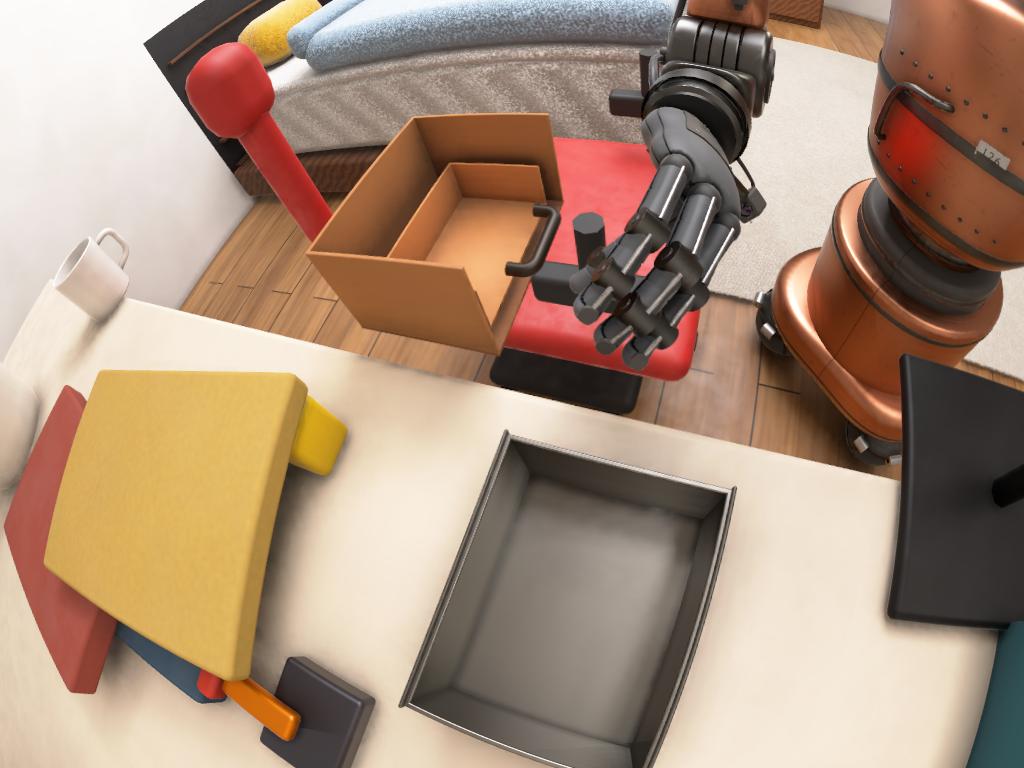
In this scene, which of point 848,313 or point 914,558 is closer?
point 914,558

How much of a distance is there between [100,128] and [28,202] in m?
0.409

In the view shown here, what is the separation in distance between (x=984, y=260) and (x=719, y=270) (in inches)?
33.72

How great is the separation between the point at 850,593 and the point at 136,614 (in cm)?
42.1

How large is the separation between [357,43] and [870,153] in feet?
4.487

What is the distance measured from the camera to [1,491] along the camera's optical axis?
401 mm

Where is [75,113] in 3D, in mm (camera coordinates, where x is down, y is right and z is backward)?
(-1016, -1640, -976)

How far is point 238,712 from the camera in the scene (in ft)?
0.746

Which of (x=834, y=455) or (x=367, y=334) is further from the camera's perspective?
(x=367, y=334)

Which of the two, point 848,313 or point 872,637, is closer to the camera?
point 872,637

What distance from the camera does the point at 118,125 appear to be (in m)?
1.176

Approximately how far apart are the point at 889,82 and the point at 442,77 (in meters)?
1.171

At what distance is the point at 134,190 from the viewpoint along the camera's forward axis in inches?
53.45

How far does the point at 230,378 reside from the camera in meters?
0.256

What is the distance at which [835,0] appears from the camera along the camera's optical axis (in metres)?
2.151

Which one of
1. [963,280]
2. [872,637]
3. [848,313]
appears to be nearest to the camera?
[872,637]

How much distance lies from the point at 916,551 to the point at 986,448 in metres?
0.101

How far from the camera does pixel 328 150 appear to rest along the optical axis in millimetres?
1629

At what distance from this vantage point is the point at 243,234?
187.6cm

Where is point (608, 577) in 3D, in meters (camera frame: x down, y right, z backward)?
(0.105, 0.052, -0.234)

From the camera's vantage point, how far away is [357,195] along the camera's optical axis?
30.6cm

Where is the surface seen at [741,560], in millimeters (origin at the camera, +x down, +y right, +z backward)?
(98, 127, -224)

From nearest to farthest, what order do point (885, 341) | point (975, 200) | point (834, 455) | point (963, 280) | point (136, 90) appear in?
point (975, 200)
point (963, 280)
point (885, 341)
point (834, 455)
point (136, 90)
